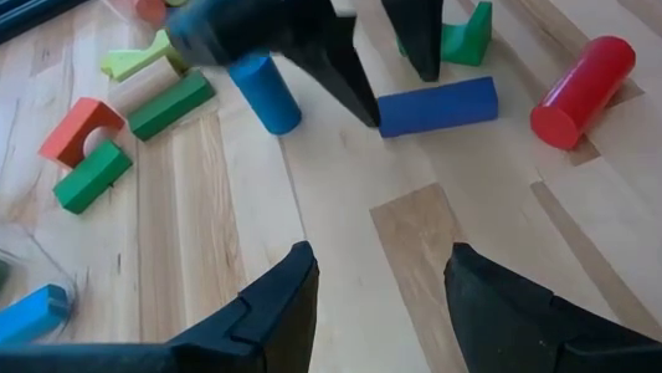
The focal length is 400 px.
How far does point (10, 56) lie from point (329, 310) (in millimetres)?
542

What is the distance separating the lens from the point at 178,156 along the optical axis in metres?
0.327

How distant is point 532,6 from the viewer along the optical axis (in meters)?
0.287

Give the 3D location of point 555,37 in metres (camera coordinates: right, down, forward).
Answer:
(0.152, -0.100, 0.267)

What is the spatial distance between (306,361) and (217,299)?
0.589 feet

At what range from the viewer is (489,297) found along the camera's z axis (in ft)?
0.251

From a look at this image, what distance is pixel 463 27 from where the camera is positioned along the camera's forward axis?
0.277 metres

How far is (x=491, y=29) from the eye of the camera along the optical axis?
277 mm

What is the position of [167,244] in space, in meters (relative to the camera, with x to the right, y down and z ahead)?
(-0.116, 0.041, 0.286)

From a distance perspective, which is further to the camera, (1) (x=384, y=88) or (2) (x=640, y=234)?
(1) (x=384, y=88)

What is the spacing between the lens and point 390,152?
26.4 cm

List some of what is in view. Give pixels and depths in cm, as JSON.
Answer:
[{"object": "upright blue cylinder", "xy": [266, 92], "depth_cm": 26.9}]

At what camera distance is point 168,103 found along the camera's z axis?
34.2 cm

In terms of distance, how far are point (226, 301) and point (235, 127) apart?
0.459 feet

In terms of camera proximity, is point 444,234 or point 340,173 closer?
point 444,234

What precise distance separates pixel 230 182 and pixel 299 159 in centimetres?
5.5

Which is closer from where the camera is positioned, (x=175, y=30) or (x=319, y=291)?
(x=175, y=30)

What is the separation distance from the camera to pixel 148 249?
28.9 cm
